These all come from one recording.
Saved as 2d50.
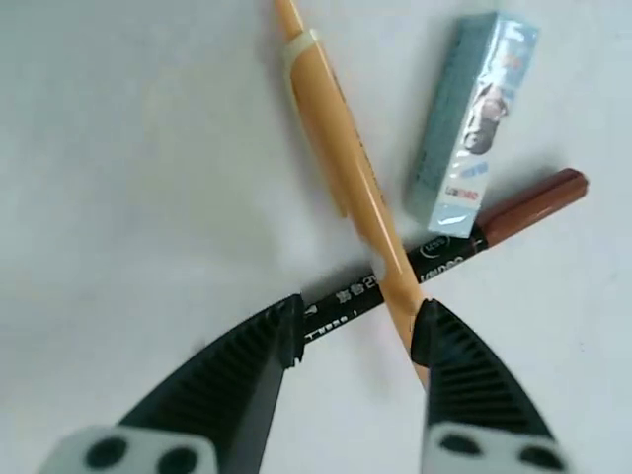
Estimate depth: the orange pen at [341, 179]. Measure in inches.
5.6 inches
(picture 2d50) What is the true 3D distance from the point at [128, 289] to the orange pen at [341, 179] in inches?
3.7 inches
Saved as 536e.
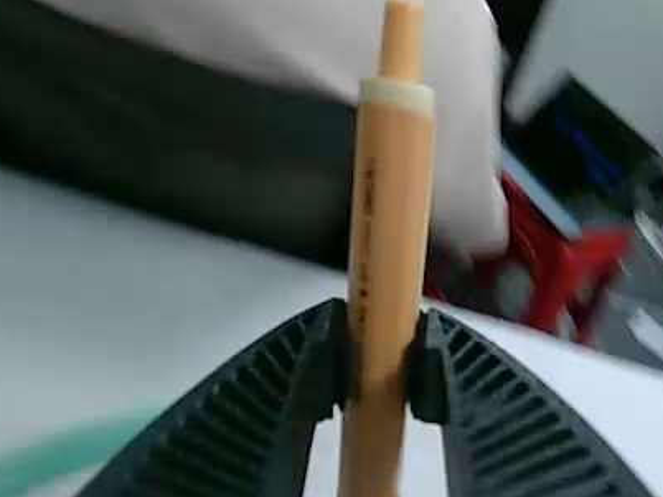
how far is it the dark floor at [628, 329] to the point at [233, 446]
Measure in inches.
74.8 inches
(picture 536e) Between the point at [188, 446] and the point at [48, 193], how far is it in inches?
20.2 inches
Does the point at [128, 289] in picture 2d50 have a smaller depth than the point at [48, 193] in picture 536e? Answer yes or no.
yes
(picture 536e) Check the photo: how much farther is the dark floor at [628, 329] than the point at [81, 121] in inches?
51.4 inches
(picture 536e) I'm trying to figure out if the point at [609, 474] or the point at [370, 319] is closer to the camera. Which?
the point at [609, 474]
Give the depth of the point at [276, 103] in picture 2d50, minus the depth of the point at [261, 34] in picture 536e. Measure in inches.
-12.7 inches
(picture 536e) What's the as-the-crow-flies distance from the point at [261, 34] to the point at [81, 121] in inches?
5.6 inches
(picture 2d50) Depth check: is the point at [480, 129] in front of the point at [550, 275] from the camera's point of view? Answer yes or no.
yes
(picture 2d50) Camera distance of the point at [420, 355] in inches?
4.7 inches
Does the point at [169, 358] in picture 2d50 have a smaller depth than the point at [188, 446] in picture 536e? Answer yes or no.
no
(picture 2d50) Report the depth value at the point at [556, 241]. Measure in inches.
7.8 inches
